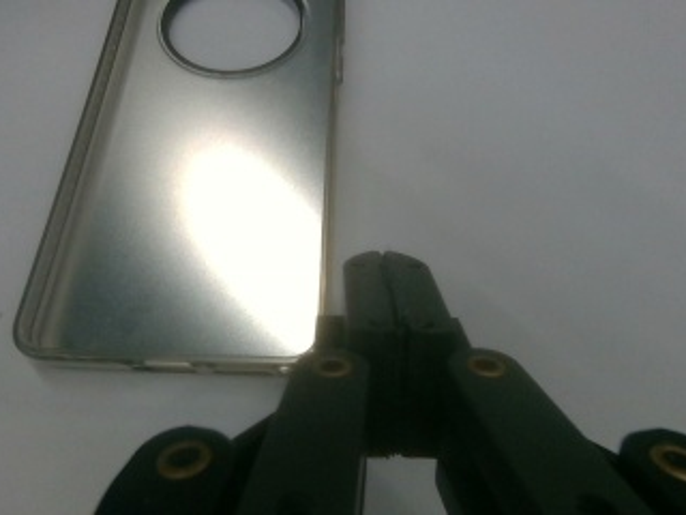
Say the depth of the grey translucent phone case at (196, 204). Round it.
Answer: 0.14 metres
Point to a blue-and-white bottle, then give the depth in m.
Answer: Not visible
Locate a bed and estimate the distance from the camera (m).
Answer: Bed not visible
How far does the camera sit from the surface at (269, 260)? Round it.
Answer: 0.14 metres
